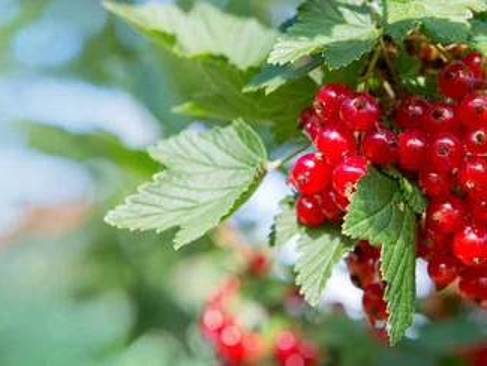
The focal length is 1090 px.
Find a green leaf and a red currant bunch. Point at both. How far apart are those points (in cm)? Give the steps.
Green leaf: at (394, 240), depth ≈ 23.5 cm
Red currant bunch: at (436, 161), depth ≈ 24.2 cm
Difference across the image ≈ 2.0 cm
Depth difference = 24.2 − 23.5 = 0.7 cm
Straight-line distance = √(difference across the image² + depth difference²) = √(2.0² + 0.7²) = 2.1 cm
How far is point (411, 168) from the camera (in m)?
0.246
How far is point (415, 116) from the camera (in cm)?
25.0
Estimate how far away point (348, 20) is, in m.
0.250
